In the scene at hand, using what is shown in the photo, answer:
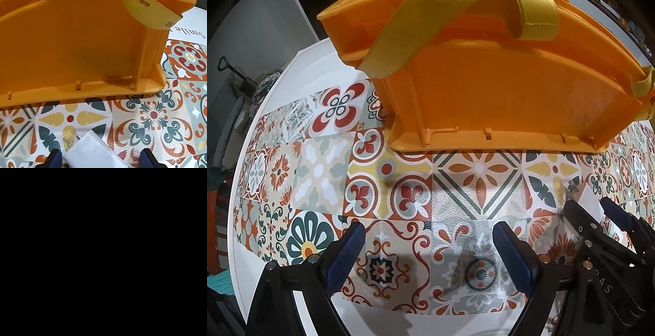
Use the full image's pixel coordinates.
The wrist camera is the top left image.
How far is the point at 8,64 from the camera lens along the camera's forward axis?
0.113 m

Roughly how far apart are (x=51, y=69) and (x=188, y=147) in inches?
6.45

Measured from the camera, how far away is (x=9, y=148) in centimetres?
12.7

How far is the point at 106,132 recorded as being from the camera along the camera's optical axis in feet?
0.444

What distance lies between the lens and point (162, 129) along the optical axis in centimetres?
13.3

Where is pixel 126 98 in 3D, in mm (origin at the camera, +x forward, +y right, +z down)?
(158, 27, 16)

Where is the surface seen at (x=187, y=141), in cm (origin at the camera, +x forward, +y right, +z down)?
(12.1, 9.2, 5.7)

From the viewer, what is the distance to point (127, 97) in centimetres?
15.9

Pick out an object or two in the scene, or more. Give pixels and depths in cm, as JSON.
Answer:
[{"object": "white plug adapter", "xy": [95, 160], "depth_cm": 9.8}]

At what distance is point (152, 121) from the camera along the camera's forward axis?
0.139 metres

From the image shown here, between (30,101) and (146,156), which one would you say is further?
(30,101)

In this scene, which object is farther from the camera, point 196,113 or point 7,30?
point 196,113

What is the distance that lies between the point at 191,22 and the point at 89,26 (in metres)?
0.346

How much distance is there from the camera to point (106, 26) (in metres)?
0.093

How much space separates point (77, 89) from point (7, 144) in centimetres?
11.2

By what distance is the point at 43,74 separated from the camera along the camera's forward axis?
136 millimetres

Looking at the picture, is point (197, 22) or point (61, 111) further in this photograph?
point (197, 22)

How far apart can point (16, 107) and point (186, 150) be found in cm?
21.8
